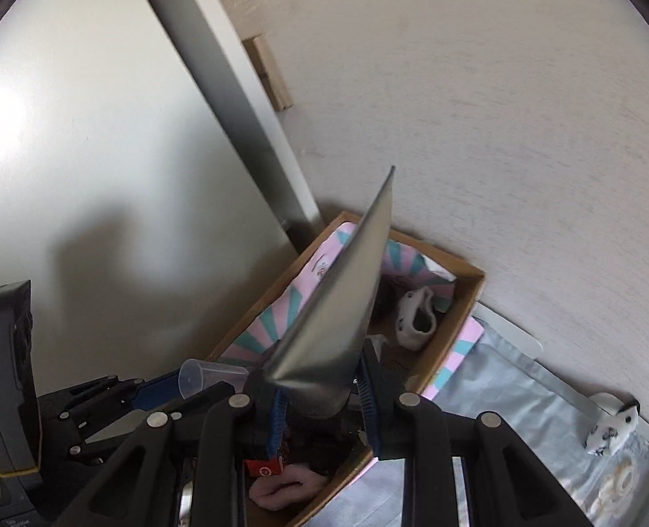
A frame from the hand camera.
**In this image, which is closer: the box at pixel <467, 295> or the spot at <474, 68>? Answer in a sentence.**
The spot at <474, 68> is nearer the lens.

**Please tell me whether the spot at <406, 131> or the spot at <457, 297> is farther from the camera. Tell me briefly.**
Looks like the spot at <457, 297>.

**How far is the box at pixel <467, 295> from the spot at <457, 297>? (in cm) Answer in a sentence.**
My estimate is 2.3 centimeters.

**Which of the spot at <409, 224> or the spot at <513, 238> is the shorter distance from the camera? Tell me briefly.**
The spot at <513, 238>, I think.

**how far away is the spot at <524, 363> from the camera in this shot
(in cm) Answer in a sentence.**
That's 23.0 centimeters.

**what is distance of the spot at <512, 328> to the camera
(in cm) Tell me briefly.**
About 22.9 centimeters from the camera.

